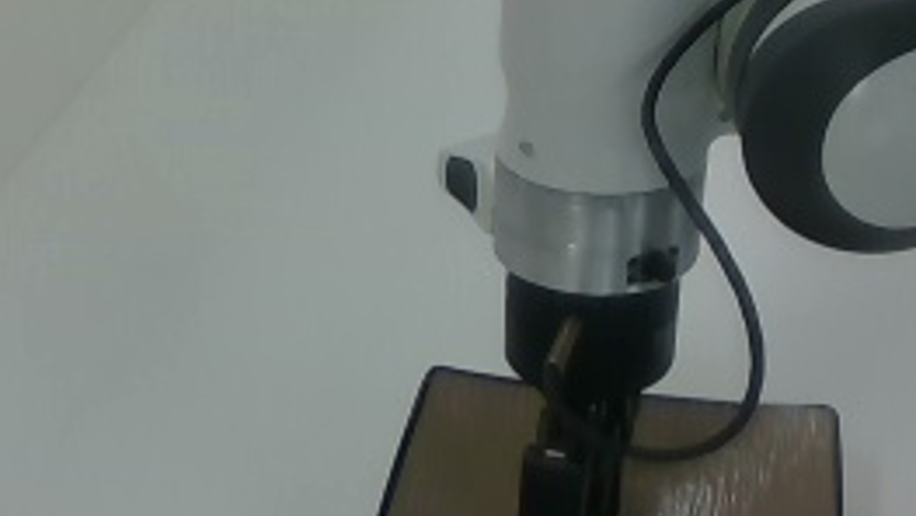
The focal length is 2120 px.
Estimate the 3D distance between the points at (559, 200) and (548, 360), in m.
0.081
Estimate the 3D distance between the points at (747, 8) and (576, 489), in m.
0.211
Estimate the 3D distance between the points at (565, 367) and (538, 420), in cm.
4.7
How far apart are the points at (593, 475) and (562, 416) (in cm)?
4.1
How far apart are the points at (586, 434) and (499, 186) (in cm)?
11.5
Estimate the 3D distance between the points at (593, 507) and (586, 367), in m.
0.069
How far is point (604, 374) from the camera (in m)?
0.899
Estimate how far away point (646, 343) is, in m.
0.897
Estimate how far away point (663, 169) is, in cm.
84.8
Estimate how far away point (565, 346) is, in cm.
89.7
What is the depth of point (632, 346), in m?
0.894
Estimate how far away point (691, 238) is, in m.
0.878
